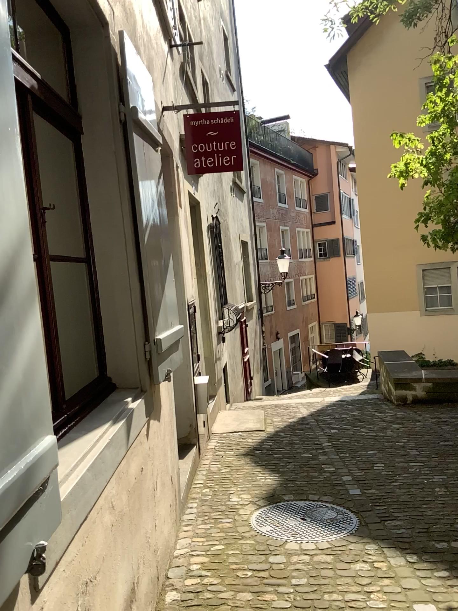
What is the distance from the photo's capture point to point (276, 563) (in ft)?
9.07

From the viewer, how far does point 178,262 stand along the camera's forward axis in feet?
15.3

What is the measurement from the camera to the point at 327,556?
9.22 ft

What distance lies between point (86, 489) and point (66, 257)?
135 cm

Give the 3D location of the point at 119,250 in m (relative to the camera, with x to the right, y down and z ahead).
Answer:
(-0.54, -0.26, 2.47)

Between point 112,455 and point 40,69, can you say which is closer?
point 112,455

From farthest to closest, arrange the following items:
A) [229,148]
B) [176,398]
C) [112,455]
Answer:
[176,398]
[229,148]
[112,455]

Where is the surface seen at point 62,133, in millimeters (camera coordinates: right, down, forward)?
(-777, -787, 2348)

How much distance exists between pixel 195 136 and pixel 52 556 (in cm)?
339

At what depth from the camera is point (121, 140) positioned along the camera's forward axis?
8.23ft

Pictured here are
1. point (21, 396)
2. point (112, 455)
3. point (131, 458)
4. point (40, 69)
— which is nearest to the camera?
point (21, 396)

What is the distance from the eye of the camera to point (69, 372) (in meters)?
2.45

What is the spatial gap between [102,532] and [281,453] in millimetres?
3362

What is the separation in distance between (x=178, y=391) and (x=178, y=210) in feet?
5.52

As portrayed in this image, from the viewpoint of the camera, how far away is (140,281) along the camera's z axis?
255 cm

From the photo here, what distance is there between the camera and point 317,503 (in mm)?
3598

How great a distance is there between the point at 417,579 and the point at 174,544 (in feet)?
4.52

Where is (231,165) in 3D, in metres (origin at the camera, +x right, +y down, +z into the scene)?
(0.01, -1.11, 4.05)

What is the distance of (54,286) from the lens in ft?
8.48

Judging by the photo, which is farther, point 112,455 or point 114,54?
point 114,54

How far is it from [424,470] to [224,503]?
1.73 m

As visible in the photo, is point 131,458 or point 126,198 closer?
point 131,458

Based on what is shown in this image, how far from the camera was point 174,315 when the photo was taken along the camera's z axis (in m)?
4.62
